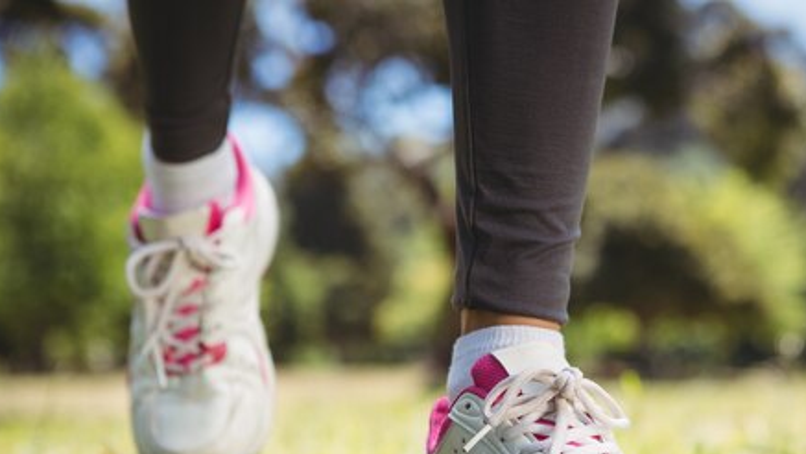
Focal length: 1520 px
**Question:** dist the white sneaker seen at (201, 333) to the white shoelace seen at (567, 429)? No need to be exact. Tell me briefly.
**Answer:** 14 in

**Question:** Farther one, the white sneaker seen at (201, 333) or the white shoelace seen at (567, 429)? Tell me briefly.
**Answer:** The white sneaker is the more distant one.

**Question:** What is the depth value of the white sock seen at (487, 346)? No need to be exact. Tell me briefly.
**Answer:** It's roughly 38 in from the lens.

